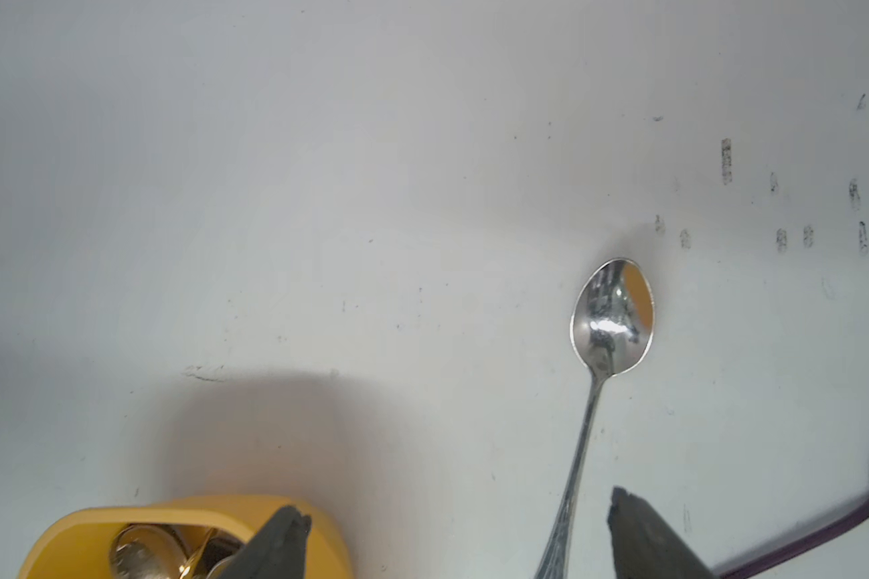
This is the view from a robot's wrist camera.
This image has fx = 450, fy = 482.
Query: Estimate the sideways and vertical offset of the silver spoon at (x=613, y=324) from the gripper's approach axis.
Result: Go 8.7 cm right and 3.4 cm down.
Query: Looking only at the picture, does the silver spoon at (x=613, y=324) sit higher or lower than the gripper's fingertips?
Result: The silver spoon at (x=613, y=324) is higher in the picture.
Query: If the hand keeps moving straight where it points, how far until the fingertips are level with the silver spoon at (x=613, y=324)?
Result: It's 11.8 cm.
